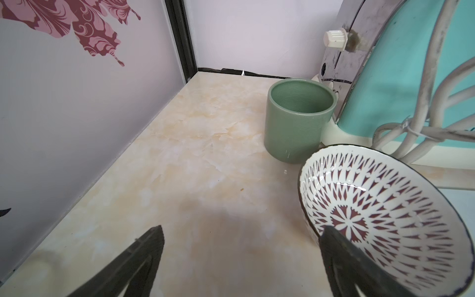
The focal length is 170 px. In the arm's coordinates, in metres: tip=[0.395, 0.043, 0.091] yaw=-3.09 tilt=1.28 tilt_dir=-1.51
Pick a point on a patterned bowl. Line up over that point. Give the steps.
Patterned bowl: at (362, 193)
Where the gripper would land: (241, 271)
Offset right in the picture ≈ 0.122 m
Offset up in the picture ≈ 0.055 m
Picture right, in the arm's axes = (cos(yaw), sin(yaw)) = (cos(-3.09), sin(-3.09)) = (-0.999, -0.052)
Picture up, in the arm's axes = (-sin(yaw), cos(yaw)) = (0.052, -0.999)
Move = offset right * picture right + offset up * picture up = 0.122 * (-0.999, -0.052) + 0.055 * (0.052, -0.999) = (-0.119, -0.061) m
Goal = tip + move = (0.395, 0.043) + (-0.119, -0.061) = (0.276, -0.018) m
Length of the move = sqrt((-0.119)^2 + (-0.061)^2) = 0.134 m
Lined up to begin with (within 0.02 m)? 0.134 >= 0.02, so no
